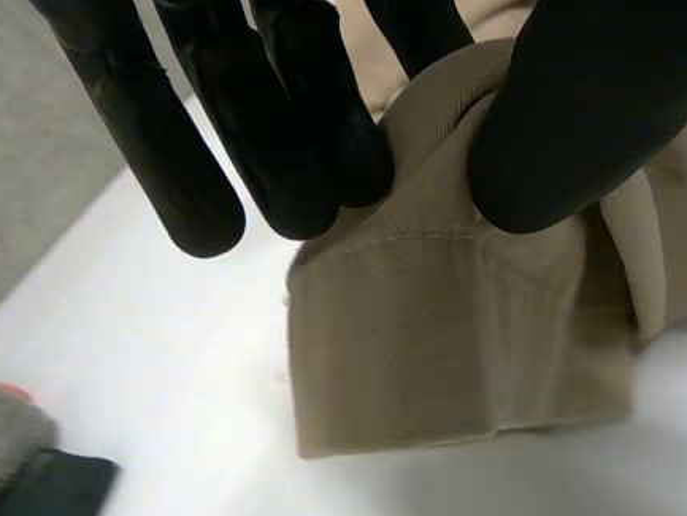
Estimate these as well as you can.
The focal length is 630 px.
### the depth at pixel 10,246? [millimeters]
691 millimeters

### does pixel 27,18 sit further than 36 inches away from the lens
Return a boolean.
false

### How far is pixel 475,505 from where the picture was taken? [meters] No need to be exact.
0.21 meters

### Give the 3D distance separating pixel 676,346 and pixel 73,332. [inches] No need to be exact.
18 inches

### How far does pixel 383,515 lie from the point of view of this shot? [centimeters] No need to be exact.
23 centimeters

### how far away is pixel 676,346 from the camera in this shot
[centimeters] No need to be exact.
20 centimeters

